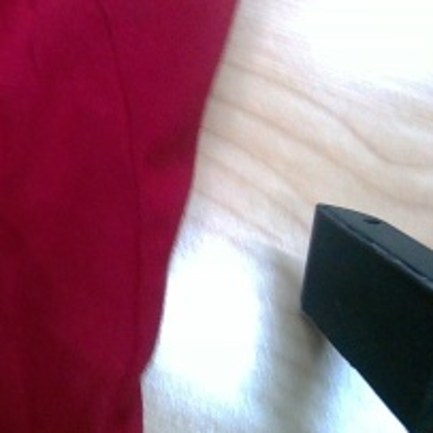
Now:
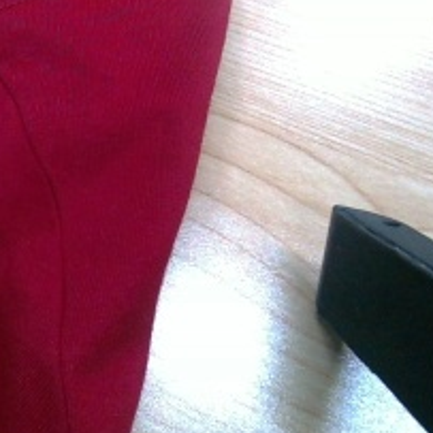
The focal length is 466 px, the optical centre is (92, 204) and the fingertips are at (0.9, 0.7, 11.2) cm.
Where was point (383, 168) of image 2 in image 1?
[379, 112]
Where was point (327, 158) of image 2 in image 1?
[327, 103]
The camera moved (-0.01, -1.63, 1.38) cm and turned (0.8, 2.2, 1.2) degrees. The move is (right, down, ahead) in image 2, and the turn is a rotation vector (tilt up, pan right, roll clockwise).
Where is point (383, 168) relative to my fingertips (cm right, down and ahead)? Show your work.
Match in image 1: (379, 112)
Lens distortion: small
Corrected for the turn = (379, 112) rotated by (-0.8, -2.2, -1.2) degrees = (352, 115)
Disparity in y = 115 - 168 = -53 px
Pixels from centre = 115 - 204 = -89 px
Depth = (focal length * move down - pixels from centre * move ahead) / disparity = (466 * (-1.63) - (-89) * 1.38) / (-53) = (-759.58 - (-122.82)) / (-53) = -636.76 / (-53) = 12.0 cm
Right of the camera = (x - centre x) * depth / focal length = (383 - 92) * 12.0 / 466 = 7.5 cm
Down from the camera = (y - centre y) * depth / focal length = (168 - 204) * 12.0 / 466 = -0.9 cm
From the fingertips = (right, down, depth) - fingertips = (7.5, -0.9, 12.0) - (0.9, 0.7, 11.2) = (6.6, -1.6, 0.8) cm
Would closing now pinch that exact spot? no
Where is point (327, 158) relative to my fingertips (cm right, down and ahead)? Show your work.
Match in image 1: (327, 103)
Lens distortion: small
Corrected for the turn = (327, 103) rotated by (-0.8, -2.2, -1.2) degrees = (302, 107)
Disparity in y = 107 - 158 = -51 px
Pixels from centre = 107 - 204 = -97 px
Depth = (focal length * move down - pixels from centre * move ahead) / disparity = (466 * (-1.63) - (-97) * 1.38) / (-51) = (-759.58 - (-133.86)) / (-51) = -625.72 / (-51) = 12.3 cm
Right of the camera = (x - centre x) * depth / focal length = (327 - 92) * 12.3 / 466 = 6.2 cm
Down from the camera = (y - centre y) * depth / focal length = (158 - 204) * 12.3 / 466 = -1.2 cm
From the fingertips = (right, down, depth) - fingertips = (6.2, -1.2, 12.3) - (0.9, 0.7, 11.2) = (5.3, -1.9, 1.1) cm
Would closing now pinch that exact spot? no
